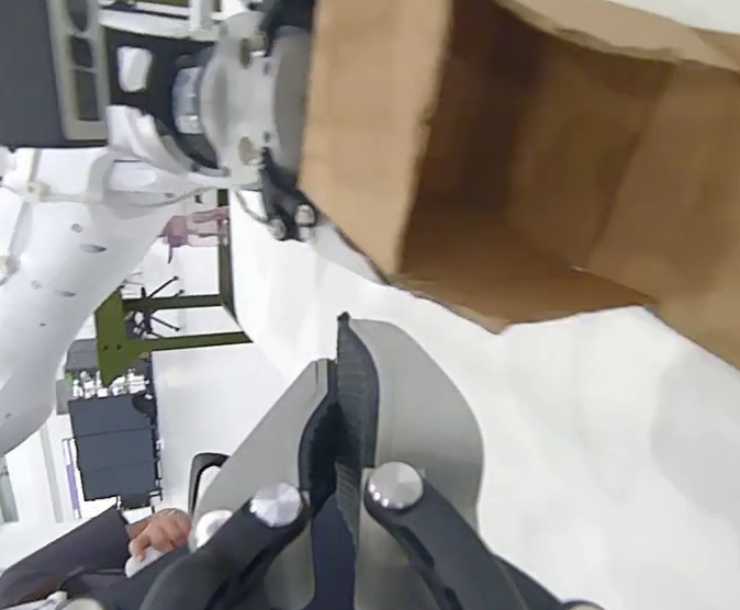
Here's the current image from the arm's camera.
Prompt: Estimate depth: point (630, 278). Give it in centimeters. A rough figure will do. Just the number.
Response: 18

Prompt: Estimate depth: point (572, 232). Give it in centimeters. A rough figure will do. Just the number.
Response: 20

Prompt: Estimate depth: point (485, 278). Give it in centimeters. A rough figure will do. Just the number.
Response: 17

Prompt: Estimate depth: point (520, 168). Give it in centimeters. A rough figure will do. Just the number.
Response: 22

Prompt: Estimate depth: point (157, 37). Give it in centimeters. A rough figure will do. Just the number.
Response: 25

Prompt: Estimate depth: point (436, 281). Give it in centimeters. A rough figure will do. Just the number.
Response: 17

